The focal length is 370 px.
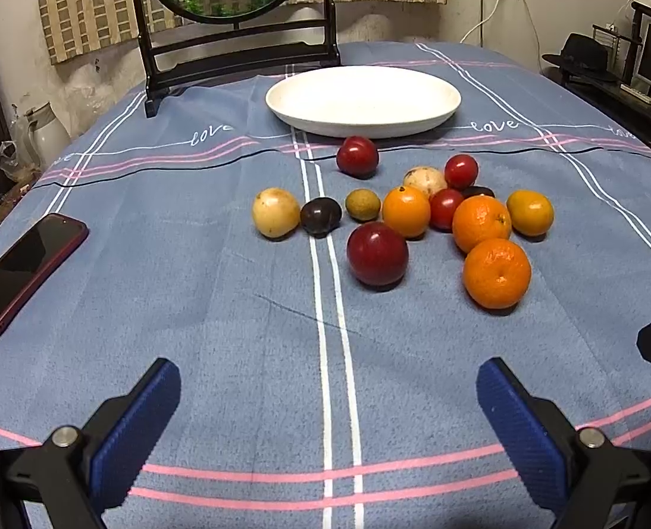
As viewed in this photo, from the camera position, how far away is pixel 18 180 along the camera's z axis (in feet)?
3.295

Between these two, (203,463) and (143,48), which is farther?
(143,48)

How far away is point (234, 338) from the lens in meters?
0.212

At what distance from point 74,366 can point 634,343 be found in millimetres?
377

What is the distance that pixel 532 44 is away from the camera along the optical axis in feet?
3.688

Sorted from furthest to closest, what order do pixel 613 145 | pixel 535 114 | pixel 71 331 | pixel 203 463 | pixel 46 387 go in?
pixel 535 114 > pixel 613 145 > pixel 71 331 > pixel 46 387 > pixel 203 463

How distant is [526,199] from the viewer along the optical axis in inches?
10.03

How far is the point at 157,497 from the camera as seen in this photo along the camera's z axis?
0.136 metres

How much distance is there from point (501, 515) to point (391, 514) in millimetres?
50

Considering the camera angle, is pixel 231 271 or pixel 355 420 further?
pixel 231 271

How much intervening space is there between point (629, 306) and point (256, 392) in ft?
0.867

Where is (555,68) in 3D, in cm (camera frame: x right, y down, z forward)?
(97.4, -82.2, 115.7)

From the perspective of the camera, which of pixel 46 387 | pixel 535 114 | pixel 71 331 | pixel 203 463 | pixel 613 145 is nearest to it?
pixel 203 463

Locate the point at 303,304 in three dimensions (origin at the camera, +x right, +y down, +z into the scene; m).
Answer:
(-0.014, 0.025, 0.230)

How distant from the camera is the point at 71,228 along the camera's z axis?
30.2 centimetres

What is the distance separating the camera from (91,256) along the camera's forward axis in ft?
0.929

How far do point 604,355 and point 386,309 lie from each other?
5.83 inches

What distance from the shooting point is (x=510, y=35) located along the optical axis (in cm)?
110.6

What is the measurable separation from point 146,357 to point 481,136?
40.8cm

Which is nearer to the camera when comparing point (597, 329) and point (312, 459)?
point (312, 459)

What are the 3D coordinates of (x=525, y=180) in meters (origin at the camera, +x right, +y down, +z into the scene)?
(0.202, -0.084, 0.323)

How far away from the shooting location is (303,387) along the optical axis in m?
0.185

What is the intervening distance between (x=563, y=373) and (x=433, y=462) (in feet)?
0.316
